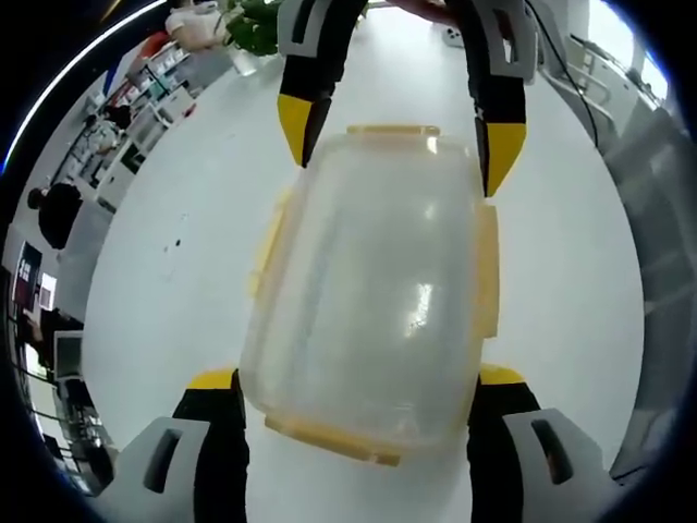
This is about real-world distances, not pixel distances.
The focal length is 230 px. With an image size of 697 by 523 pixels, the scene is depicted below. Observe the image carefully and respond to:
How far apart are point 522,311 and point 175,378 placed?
35.3 cm

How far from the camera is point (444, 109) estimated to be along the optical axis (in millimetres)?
235

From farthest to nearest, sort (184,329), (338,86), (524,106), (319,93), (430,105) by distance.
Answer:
1. (338,86)
2. (430,105)
3. (184,329)
4. (319,93)
5. (524,106)

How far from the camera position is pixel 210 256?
22.8 centimetres

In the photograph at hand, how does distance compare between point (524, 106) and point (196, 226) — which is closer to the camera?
point (524, 106)

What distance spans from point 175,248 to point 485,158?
0.36 metres

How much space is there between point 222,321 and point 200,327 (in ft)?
0.12

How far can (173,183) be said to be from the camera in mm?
335

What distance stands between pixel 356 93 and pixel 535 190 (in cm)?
28.3

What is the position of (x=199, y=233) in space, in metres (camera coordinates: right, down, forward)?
(-0.199, -0.037, 0.248)

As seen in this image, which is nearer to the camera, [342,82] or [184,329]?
[184,329]

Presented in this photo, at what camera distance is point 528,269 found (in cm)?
14.8

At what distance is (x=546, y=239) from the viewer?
0.15 m

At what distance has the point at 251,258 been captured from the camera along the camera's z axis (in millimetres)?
211

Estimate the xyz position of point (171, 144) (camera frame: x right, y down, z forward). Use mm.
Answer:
(-544, -350, 457)

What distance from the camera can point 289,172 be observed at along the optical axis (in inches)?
9.58

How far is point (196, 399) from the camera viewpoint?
63 mm
